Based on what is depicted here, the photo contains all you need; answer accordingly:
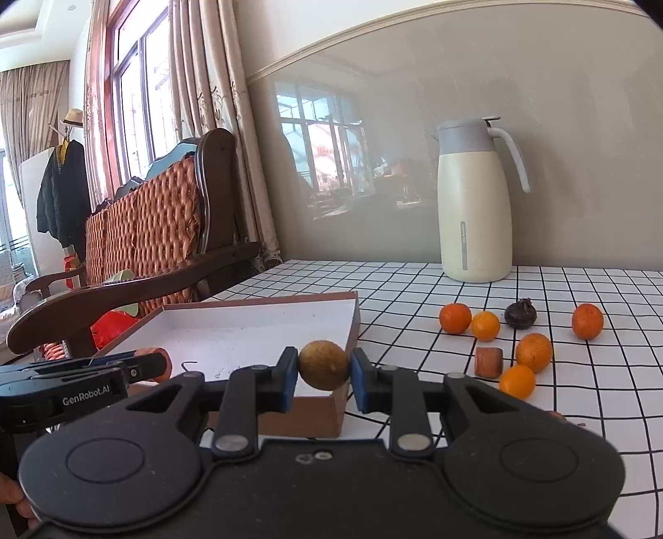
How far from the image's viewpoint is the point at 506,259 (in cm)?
46.5

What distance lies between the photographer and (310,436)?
23.4 centimetres

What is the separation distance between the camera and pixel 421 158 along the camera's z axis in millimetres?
595

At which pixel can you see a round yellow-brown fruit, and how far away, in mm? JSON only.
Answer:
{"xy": [324, 365], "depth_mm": 125}

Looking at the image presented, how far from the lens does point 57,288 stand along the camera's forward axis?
1.797 metres

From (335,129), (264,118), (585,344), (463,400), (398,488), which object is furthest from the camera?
(264,118)

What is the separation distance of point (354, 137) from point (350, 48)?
0.232 meters

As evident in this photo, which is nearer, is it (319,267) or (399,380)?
(399,380)

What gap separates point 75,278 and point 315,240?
228.2 centimetres

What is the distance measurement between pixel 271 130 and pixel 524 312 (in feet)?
2.516

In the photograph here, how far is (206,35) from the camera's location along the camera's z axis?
2.273 ft

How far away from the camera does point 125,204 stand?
3.696 feet

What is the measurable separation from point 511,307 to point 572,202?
0.320 meters

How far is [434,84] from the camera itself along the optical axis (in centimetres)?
51.6

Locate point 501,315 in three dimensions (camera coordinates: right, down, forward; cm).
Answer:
(23.9, 4.5, 36.7)

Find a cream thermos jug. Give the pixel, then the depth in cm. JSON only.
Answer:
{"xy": [475, 203], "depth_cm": 44.1}

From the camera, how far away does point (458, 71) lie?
0.476 metres

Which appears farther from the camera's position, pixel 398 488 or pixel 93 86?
pixel 93 86

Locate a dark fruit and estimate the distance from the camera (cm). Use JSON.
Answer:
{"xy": [521, 315], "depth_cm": 31.7}

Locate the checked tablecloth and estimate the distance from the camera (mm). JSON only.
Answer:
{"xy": [414, 299], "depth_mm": 472}

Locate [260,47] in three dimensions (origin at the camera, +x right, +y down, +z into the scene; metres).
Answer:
(-0.193, -0.711, 0.728)
